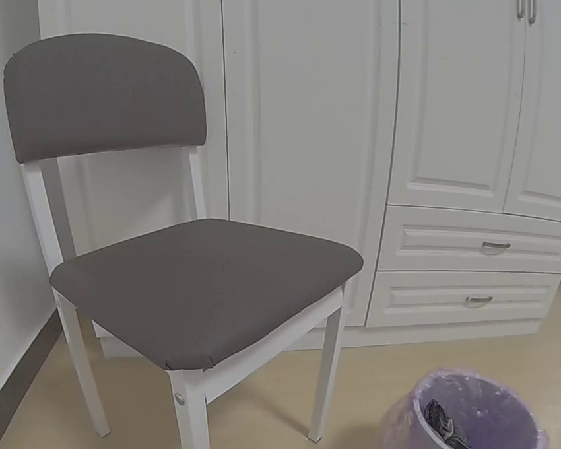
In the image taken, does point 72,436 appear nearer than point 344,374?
Yes

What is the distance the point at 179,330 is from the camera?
0.308 m

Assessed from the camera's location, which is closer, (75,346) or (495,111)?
(75,346)

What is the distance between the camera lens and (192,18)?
2.314 feet

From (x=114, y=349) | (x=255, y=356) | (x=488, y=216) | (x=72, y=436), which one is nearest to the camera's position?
(x=255, y=356)

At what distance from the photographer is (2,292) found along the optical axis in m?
0.698

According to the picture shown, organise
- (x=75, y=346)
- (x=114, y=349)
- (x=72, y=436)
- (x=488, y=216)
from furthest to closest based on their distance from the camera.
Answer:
(x=488, y=216) → (x=114, y=349) → (x=72, y=436) → (x=75, y=346)

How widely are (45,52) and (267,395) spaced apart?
0.856 m

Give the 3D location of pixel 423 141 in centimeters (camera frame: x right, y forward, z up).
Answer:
(35.9, 87.9, 21.9)

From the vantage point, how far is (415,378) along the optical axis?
89.9 centimetres

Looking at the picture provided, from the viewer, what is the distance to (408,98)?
842mm

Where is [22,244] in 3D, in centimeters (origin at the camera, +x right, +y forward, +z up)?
(-75.1, 84.7, -1.6)

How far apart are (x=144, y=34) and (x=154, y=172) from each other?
1.012 ft

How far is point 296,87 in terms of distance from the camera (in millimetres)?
790

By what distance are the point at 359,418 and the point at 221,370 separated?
1.879ft

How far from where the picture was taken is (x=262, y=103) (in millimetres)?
784

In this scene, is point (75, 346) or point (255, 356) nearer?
point (255, 356)

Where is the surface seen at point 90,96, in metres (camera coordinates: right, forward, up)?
(-0.295, 0.515, 0.227)

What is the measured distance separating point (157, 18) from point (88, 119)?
1.080ft

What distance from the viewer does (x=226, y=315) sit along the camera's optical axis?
0.339m

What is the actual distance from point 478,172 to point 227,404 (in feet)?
3.004

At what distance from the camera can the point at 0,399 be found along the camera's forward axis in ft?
1.884

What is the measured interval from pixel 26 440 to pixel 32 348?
1.017ft
